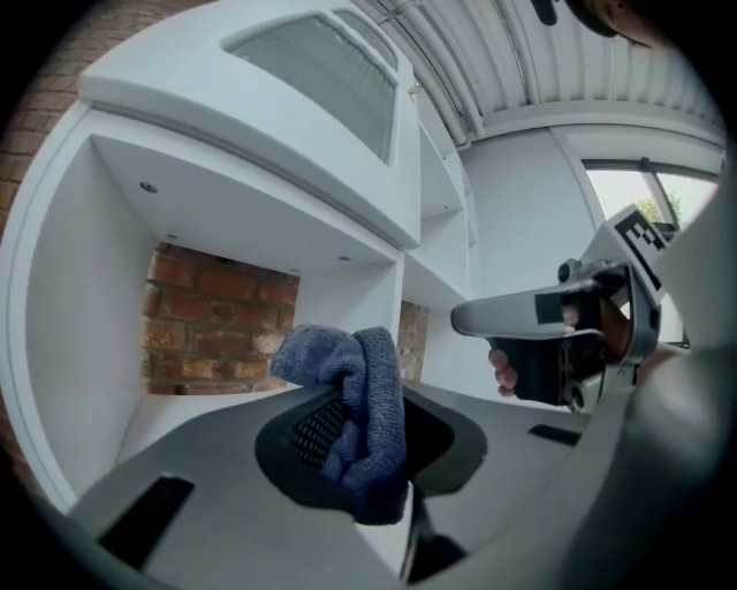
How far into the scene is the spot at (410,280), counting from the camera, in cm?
33.4 cm

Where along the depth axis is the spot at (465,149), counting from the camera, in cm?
110.6 cm

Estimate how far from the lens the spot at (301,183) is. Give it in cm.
9.8 cm

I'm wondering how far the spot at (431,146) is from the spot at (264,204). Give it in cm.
42.2 cm

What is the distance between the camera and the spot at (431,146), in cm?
32.1 cm

